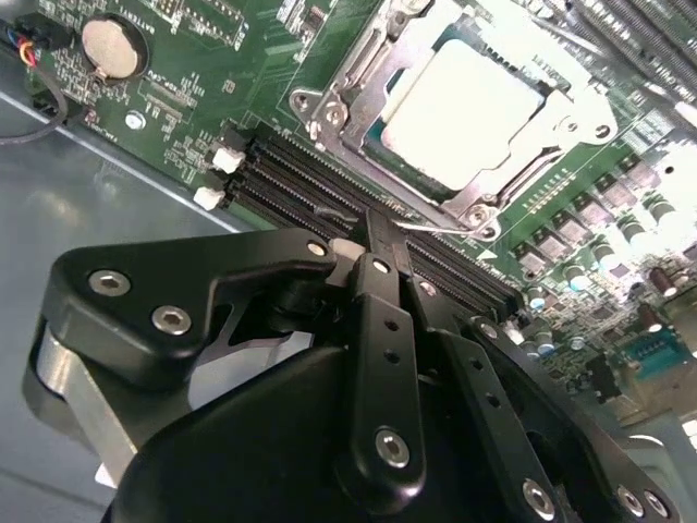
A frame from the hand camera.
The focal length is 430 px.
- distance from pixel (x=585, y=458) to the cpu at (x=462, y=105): 11 cm.
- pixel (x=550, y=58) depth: 14 cm.
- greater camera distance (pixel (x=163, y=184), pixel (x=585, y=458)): Pixel (x=163, y=184).
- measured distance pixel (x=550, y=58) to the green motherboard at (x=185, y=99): 13 cm.
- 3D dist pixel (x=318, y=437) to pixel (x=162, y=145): 15 cm.
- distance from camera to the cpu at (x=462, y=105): 15 cm.
